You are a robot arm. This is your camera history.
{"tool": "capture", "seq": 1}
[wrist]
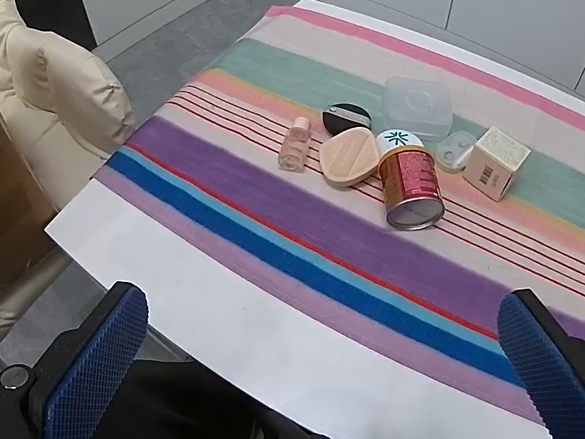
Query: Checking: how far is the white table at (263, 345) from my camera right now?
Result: 32.9 cm.
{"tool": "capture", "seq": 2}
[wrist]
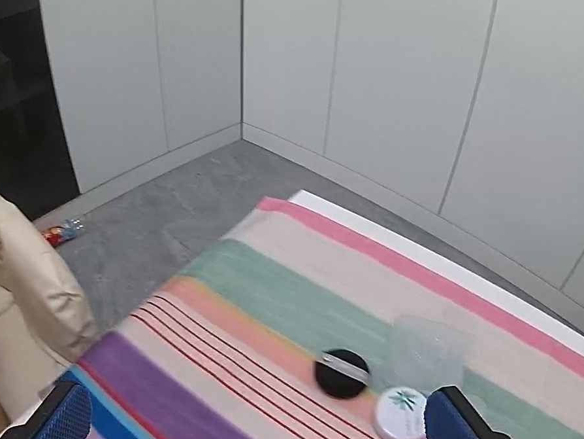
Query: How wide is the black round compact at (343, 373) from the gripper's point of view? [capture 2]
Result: 5.5 cm.
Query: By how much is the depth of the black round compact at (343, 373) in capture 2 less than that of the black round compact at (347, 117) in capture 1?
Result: 10.7 cm.
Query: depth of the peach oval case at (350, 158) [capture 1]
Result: 43.0 cm.
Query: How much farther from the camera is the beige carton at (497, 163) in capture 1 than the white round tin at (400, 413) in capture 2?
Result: 6.2 cm.
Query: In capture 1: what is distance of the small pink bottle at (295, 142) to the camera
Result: 46.1 cm.
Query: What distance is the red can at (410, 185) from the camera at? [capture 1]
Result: 37.2 cm.
